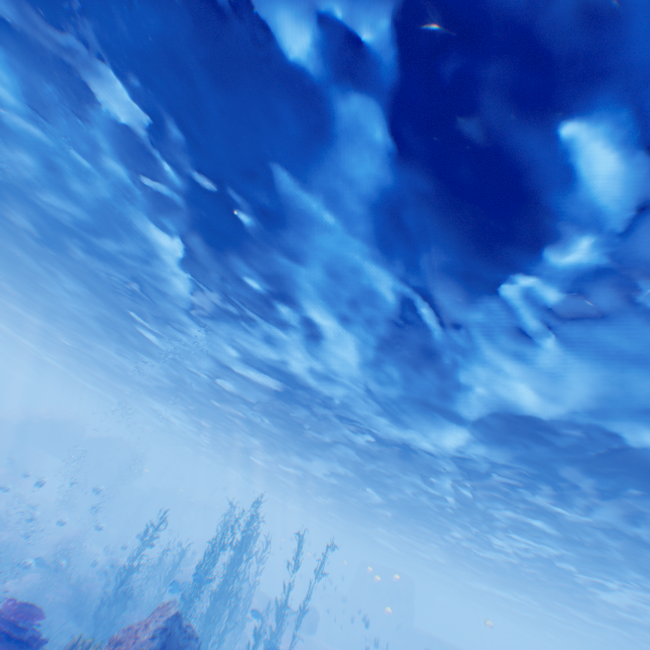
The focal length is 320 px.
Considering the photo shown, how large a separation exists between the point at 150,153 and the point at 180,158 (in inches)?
36.4

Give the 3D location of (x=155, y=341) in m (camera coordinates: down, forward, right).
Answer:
(0.96, 18.56, -9.66)

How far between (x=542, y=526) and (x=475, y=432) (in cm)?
939

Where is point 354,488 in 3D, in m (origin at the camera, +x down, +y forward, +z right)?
(13.02, 25.97, 2.39)

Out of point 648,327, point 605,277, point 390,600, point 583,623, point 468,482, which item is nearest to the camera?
point 605,277

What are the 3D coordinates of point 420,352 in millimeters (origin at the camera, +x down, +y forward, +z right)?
(855, 9953, 2939)

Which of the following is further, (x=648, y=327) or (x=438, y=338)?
(x=438, y=338)

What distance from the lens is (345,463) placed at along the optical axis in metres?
21.9

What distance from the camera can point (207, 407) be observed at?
2520cm

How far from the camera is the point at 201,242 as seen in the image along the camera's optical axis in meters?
10.1

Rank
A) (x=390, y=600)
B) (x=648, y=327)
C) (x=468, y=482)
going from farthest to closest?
(x=390, y=600) > (x=468, y=482) > (x=648, y=327)

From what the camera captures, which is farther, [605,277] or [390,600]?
[390,600]

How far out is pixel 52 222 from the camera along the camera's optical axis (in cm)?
1291

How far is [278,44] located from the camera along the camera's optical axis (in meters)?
5.38

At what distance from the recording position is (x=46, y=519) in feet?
90.1

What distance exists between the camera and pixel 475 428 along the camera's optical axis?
12.0m

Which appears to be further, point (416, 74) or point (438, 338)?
point (438, 338)

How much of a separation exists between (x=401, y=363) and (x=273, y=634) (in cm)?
1488

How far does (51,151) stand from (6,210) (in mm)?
6578

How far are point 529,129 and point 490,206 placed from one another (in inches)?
52.0

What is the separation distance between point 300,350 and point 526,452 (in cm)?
915

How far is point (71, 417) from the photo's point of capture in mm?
37000

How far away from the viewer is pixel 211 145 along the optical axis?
24.1 feet
